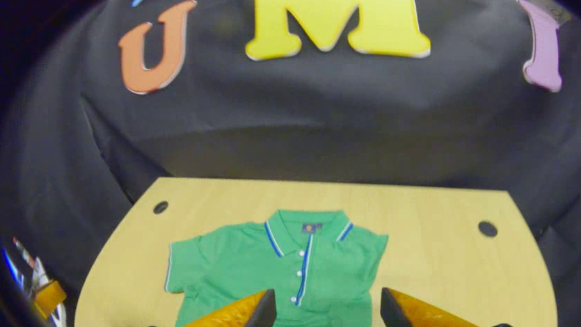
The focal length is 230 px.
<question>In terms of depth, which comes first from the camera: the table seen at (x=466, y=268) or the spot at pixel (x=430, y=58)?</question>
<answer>The table seen at (x=466, y=268)</answer>
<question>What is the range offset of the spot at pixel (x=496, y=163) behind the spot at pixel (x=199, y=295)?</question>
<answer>Roughly 6.7 cm</answer>
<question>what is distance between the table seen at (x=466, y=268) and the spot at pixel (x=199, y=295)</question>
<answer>Roughly 48.5 cm</answer>
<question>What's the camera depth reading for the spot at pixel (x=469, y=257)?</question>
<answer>Roughly 28.2 cm</answer>
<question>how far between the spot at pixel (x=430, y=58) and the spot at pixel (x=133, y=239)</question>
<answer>Roughly 80.5 cm</answer>
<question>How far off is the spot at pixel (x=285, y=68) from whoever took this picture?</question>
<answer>Roughly 40.4 cm</answer>
